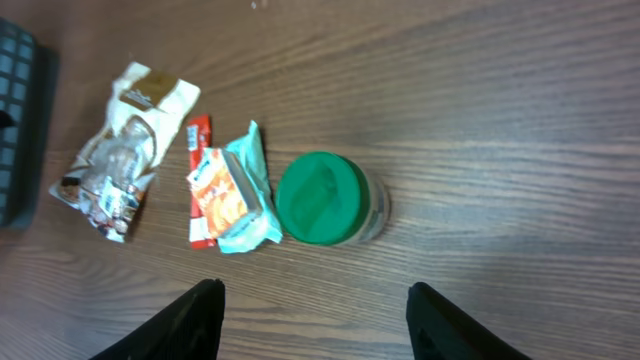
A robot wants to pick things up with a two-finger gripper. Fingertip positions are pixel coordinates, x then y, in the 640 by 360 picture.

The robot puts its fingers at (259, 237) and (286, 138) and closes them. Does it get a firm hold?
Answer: No

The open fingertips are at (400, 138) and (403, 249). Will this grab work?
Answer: No

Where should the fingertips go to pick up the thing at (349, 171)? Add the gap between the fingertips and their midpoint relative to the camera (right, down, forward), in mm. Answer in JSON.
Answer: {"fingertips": [[321, 256], [345, 146]], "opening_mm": 86, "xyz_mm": [13, 17, 250]}

